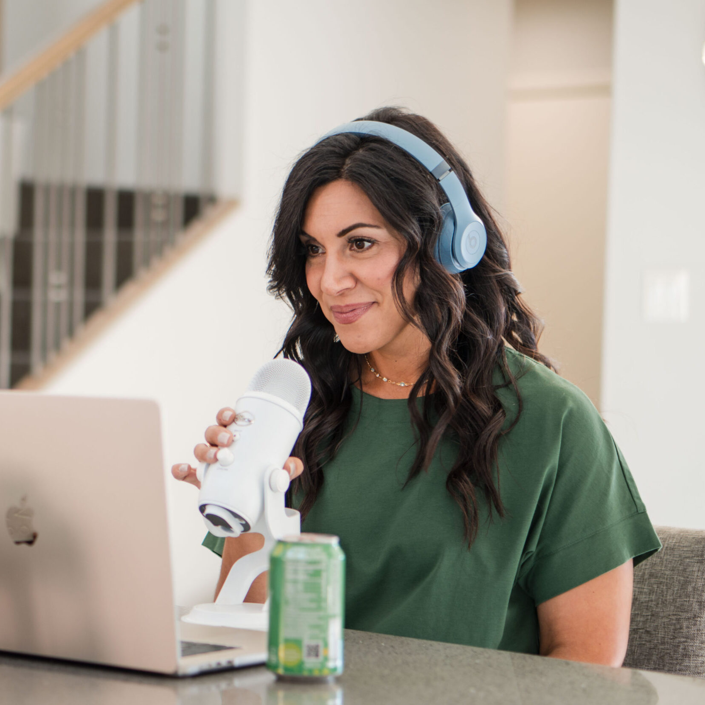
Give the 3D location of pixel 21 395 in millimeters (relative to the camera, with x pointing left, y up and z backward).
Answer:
(312, -40, -851)

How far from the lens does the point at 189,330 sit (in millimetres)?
3416

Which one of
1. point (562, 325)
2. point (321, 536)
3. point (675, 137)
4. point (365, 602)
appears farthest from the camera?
point (562, 325)

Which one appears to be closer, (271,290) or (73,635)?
(73,635)

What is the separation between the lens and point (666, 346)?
2510 mm

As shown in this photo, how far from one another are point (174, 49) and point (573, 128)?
76.5 inches

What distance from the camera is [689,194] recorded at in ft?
8.15

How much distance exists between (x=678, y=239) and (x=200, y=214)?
6.60ft

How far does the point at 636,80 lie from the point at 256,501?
204cm

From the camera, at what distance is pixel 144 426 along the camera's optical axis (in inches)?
31.1

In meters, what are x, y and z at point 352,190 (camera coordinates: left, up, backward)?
(0.00, 0.25, -1.41)

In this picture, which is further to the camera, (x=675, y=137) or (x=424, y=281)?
(x=675, y=137)

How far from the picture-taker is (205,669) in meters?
0.84

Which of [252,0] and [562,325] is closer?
[252,0]

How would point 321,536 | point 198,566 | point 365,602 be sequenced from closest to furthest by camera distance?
point 321,536 → point 365,602 → point 198,566

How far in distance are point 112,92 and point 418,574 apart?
3096 millimetres

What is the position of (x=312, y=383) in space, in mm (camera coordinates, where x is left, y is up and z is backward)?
(68, -53, -1531)

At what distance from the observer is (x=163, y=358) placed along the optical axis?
11.0 ft

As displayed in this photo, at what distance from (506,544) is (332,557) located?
22.8 inches

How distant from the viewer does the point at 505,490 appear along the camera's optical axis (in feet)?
4.29

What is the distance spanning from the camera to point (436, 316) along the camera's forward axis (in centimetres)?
143

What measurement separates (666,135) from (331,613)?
2.12 metres

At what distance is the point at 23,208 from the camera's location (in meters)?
4.60
